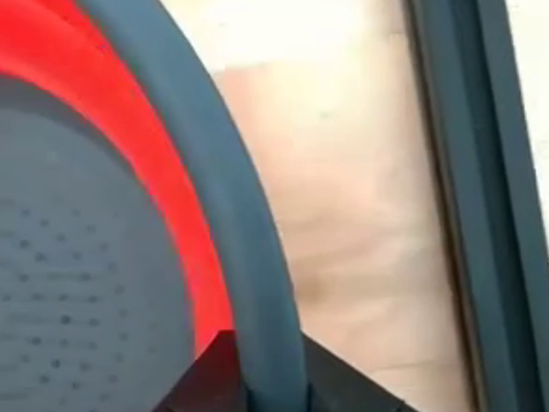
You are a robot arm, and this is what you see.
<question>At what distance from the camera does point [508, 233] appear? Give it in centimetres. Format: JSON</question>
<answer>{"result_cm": 16.2}</answer>
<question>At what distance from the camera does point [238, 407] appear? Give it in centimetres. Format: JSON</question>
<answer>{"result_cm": 7.2}</answer>
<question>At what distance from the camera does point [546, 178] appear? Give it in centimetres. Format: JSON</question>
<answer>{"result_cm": 16.8}</answer>
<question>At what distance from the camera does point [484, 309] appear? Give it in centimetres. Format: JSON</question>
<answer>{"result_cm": 15.8}</answer>
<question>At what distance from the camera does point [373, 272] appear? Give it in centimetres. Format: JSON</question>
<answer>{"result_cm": 17.5}</answer>
